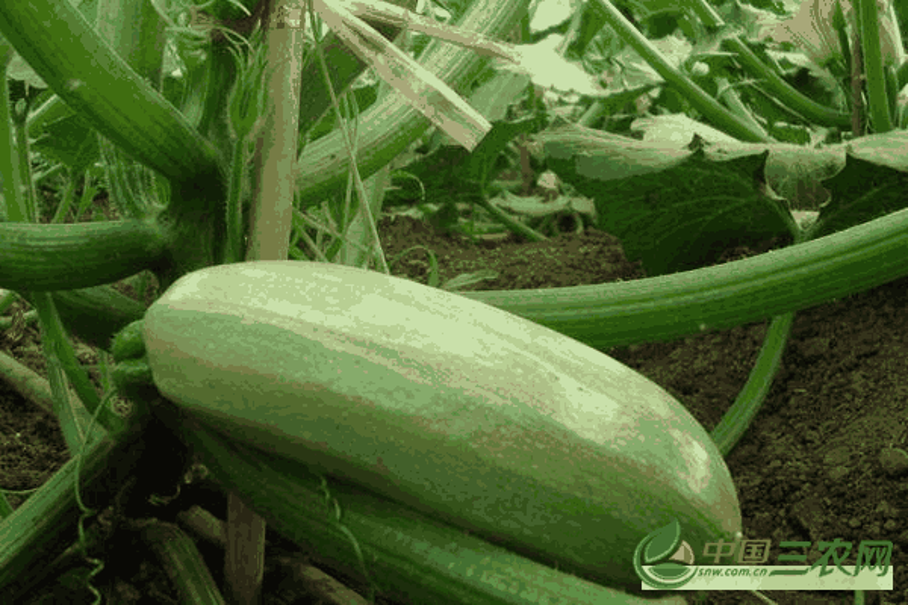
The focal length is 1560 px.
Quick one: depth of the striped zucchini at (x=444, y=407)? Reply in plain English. It's roughly 54.1cm from the lens.
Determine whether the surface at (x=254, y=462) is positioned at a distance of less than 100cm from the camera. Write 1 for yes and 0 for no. 1
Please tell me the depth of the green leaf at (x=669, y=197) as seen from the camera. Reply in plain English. Somewhere near 88.6cm.
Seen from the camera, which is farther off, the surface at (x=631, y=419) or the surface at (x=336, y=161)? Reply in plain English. Probably the surface at (x=336, y=161).
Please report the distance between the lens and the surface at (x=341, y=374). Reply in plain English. I'd estimate 55.0cm.
